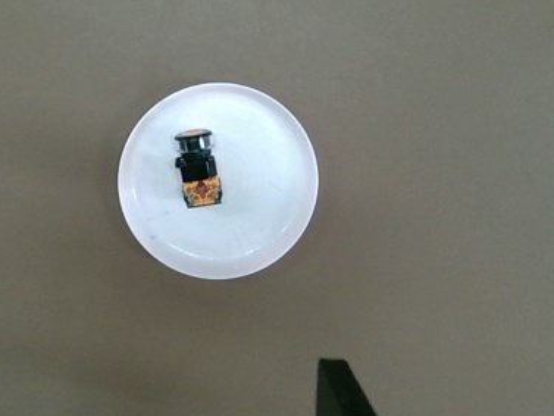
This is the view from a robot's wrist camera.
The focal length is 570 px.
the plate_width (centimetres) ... 18.5
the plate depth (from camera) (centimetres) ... 53.4
